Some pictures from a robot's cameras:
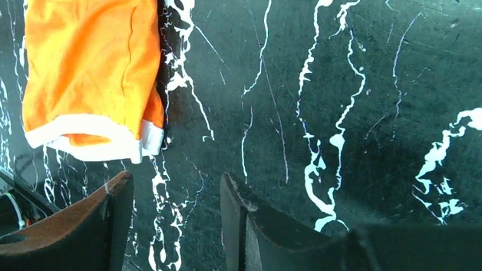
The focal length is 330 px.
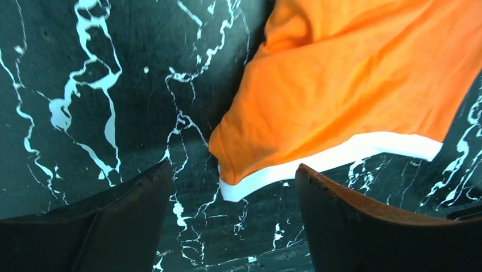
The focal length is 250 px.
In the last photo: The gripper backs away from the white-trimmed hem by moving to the left.
